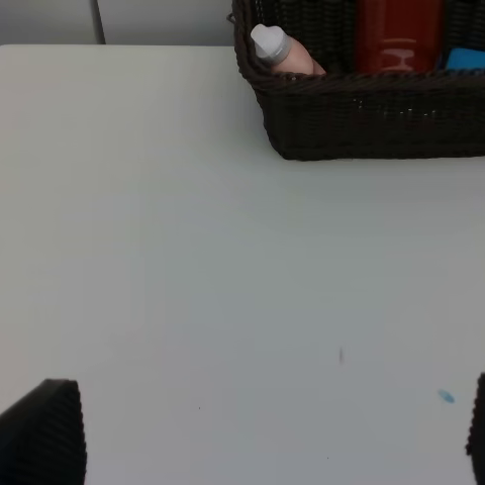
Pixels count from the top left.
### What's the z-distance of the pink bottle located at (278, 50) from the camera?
48.2 cm

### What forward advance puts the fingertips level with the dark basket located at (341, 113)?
38.9 cm

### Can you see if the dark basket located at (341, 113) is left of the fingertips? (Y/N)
N

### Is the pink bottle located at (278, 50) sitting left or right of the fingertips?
right

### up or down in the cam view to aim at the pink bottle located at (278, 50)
up

